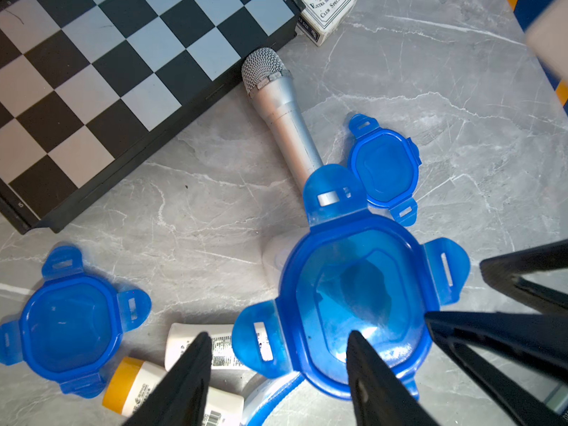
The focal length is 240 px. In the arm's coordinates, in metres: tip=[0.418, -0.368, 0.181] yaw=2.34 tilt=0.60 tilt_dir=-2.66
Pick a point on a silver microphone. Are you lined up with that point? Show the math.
Silver microphone: pixel (283, 110)
Spot straight below the gripper: (274, 329)
Gap right in the picture ≈ 0.027 m
Gap up in the picture ≈ 0.154 m
Picture right, in the arm's axes = (cos(yaw), sin(yaw)) = (cos(2.34), sin(2.34)) = (-0.696, 0.718)
Picture up, in the arm's axes = (-sin(yaw), cos(yaw)) = (-0.718, -0.696)
Move = gap right * picture right + gap up * picture up = 0.027 * (-0.696, 0.718) + 0.154 * (-0.718, -0.696) = (-0.129, -0.088) m
Target = tip + move = (0.418, -0.368) + (-0.129, -0.088) = (0.289, -0.456) m
Length of the move = sqrt((-0.129)^2 + (-0.088)^2) = 0.156 m
Lined up (within 0.02 m)? 0.156 >= 0.02, so no
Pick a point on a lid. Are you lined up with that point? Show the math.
Lid: pixel (356, 299)
Spot straight below the gripper: (274, 329)
Gap right in the picture ≈ 0.040 m
Gap up in the picture ≈ 0.011 m
Picture right, in the arm's axes = (cos(yaw), sin(yaw)) = (cos(2.34), sin(2.34)) = (-0.696, 0.718)
Picture up, in the arm's axes = (-sin(yaw), cos(yaw)) = (-0.718, -0.696)
Move = gap right * picture right + gap up * picture up = 0.040 * (-0.696, 0.718) + 0.011 * (-0.718, -0.696) = (-0.036, 0.021) m
Target = tip + move = (0.418, -0.368) + (-0.036, 0.021) = (0.382, -0.347) m
Length of the move = sqrt((-0.036)^2 + 0.021^2) = 0.042 m
Lined up (within 0.02 m)? 0.042 >= 0.02, so no
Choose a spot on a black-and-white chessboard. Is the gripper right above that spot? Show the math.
Black-and-white chessboard: pixel (75, 91)
Spot straight below the gripper: (274, 329)
Gap right in the picture ≈ -0.151 m
Gap up in the picture ≈ 0.155 m
Picture right, in the arm's axes = (cos(yaw), sin(yaw)) = (cos(2.34), sin(2.34)) = (-0.696, 0.718)
Picture up, in the arm's axes = (-sin(yaw), cos(yaw)) = (-0.718, -0.696)
Move = gap right * picture right + gap up * picture up = -0.151 * (-0.696, 0.718) + 0.155 * (-0.718, -0.696) = (-0.006, -0.216) m
Target = tip + move = (0.418, -0.368) + (-0.006, -0.216) = (0.412, -0.584) m
Length of the move = sqrt((-0.006)^2 + (-0.216)^2) = 0.216 m
Lined up (within 0.02 m)? 0.216 >= 0.02, so no
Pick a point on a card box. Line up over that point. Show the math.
Card box: pixel (323, 18)
Spot straight below the gripper: (274, 329)
Gap right in the picture ≈ 0.076 m
Gap up in the picture ≈ 0.268 m
Picture right, in the arm's axes = (cos(yaw), sin(yaw)) = (cos(2.34), sin(2.34)) = (-0.696, 0.718)
Picture up, in the arm's axes = (-sin(yaw), cos(yaw)) = (-0.718, -0.696)
Move = gap right * picture right + gap up * picture up = 0.076 * (-0.696, 0.718) + 0.268 * (-0.718, -0.696) = (-0.245, -0.132) m
Target = tip + move = (0.418, -0.368) + (-0.245, -0.132) = (0.173, -0.500) m
Length of the move = sqrt((-0.245)^2 + (-0.132)^2) = 0.278 m
Lined up before moving (within 0.02 m)? 0.278 >= 0.02, so no
